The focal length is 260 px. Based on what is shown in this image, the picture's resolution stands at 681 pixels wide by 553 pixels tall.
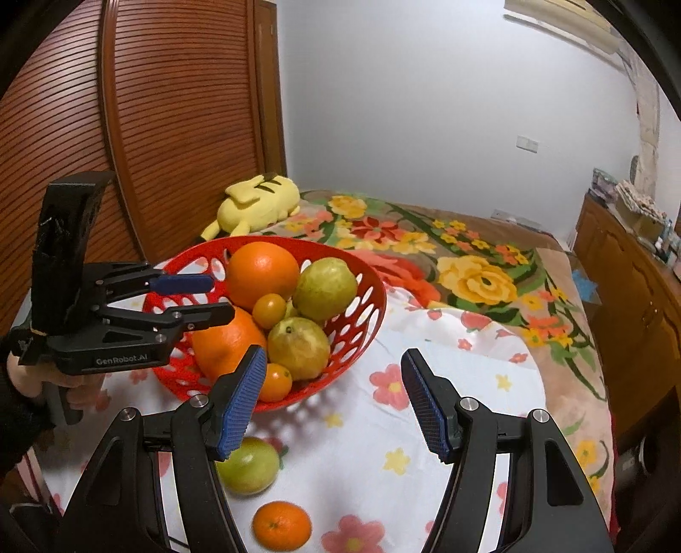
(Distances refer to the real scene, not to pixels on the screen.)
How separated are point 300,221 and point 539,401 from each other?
1.07m

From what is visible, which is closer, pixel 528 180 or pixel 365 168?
pixel 528 180

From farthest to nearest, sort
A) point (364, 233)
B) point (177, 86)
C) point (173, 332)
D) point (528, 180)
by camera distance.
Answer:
1. point (528, 180)
2. point (364, 233)
3. point (177, 86)
4. point (173, 332)

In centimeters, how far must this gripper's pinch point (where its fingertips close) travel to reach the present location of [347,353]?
11.4

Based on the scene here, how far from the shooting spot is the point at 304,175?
2.22 metres

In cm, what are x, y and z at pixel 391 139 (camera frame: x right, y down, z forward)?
(43.2, -106.3, 172.3)

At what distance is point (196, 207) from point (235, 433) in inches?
40.76

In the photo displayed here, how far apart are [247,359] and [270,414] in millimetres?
169

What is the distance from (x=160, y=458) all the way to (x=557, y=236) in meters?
2.42

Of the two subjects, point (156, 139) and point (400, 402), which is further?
point (156, 139)

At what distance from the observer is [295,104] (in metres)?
1.81

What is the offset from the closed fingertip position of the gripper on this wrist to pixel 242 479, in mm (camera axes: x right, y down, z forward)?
(-70, 113, 19)

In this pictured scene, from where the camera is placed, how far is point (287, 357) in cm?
22.2

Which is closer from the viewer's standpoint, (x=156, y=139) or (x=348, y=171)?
(x=156, y=139)

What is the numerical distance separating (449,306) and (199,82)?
117.7 cm

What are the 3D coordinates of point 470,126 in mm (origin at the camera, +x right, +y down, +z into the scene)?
(947, -1078, 1404)

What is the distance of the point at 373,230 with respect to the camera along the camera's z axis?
3.605 ft

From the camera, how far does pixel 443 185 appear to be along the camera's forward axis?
1761 mm

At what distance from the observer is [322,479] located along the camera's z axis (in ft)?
0.60

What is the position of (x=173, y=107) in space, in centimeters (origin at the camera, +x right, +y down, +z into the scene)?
(-56.3, -61.1, 63.9)

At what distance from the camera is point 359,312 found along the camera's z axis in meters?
0.26

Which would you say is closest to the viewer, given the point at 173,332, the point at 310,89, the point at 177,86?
the point at 173,332

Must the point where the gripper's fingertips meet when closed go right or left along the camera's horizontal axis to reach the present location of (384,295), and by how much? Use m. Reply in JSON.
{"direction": "right", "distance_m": 0.042}

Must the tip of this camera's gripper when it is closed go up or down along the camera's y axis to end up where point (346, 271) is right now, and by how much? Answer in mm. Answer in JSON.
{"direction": "up", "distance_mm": 47}

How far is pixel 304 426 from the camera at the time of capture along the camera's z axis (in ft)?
0.74

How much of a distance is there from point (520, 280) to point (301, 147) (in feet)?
6.45

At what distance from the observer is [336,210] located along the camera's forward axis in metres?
1.23
